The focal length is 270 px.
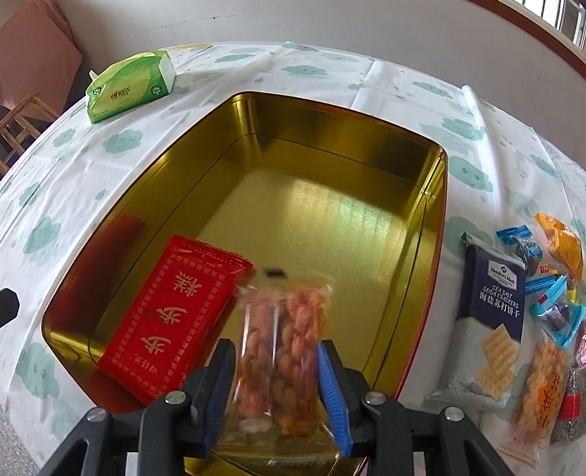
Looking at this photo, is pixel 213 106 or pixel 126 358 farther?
pixel 213 106

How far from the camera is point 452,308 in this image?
15.4 centimetres

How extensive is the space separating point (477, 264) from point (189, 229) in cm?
20.5

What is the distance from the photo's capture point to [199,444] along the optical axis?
0.05 m

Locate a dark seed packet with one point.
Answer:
(572, 406)

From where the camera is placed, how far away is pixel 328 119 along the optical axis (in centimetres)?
20.0

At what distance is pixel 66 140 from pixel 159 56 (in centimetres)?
19.7

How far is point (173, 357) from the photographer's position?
12.3 cm

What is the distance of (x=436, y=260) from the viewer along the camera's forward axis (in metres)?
0.12

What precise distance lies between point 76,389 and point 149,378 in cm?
7.5

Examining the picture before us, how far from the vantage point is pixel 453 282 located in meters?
0.17

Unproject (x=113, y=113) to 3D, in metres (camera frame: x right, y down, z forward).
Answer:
(-0.258, -0.198, 0.307)

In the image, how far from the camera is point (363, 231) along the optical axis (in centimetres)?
18.7

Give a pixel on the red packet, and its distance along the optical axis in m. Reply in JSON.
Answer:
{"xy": [173, 318], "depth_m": 0.136}

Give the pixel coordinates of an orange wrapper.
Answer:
[560,242]

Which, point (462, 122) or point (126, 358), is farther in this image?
point (462, 122)

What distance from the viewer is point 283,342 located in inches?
4.75

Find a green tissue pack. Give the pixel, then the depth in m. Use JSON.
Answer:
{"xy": [130, 85], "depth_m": 0.286}

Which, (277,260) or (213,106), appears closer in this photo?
(277,260)

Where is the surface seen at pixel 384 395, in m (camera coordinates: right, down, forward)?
(0.031, 0.049, 0.073)

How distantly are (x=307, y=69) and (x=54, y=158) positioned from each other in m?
0.40

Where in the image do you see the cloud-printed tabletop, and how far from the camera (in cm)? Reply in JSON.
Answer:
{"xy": [412, 85], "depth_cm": 34.3}

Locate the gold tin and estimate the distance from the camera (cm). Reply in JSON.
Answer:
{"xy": [389, 190], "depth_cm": 20.9}
